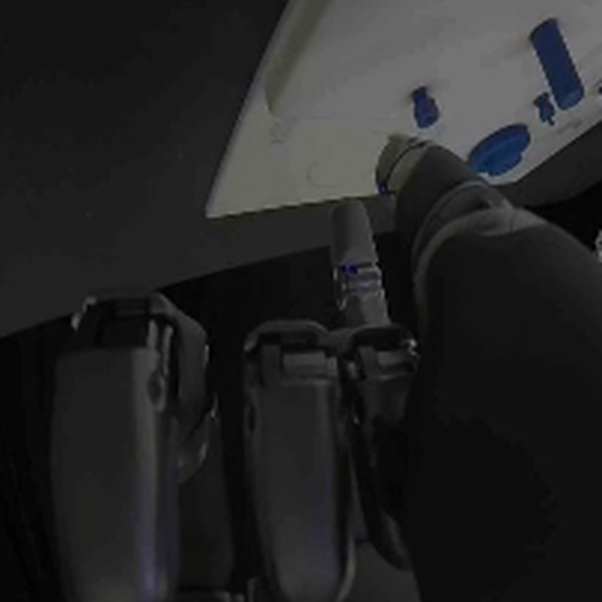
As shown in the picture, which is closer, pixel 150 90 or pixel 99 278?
pixel 150 90

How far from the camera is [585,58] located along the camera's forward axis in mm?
208

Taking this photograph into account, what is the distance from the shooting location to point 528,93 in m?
0.237

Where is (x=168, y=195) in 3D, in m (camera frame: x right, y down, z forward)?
(-0.080, -0.048, 0.239)

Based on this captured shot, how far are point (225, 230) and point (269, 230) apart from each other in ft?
0.144

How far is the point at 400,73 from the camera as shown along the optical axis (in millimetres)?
169

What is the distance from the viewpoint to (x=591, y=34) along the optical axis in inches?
7.33

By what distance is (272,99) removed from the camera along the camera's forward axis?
0.166 metres

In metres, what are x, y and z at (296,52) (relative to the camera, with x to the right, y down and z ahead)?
(-0.006, -0.075, 0.146)

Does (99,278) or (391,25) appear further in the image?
(99,278)

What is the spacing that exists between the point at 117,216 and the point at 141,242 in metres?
0.038

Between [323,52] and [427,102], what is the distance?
0.068 meters

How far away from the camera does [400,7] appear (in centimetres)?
13.3

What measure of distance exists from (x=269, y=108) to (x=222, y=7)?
4.1 cm

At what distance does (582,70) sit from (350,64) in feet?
0.651

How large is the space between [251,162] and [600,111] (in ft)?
1.104

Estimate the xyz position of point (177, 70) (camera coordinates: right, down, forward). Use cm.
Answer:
(-5.6, -7.4, 16.1)

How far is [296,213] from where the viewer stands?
32.4 centimetres

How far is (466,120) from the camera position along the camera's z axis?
9.63 inches

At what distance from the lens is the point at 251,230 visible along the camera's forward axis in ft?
1.063

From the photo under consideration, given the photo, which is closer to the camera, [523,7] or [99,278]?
[523,7]
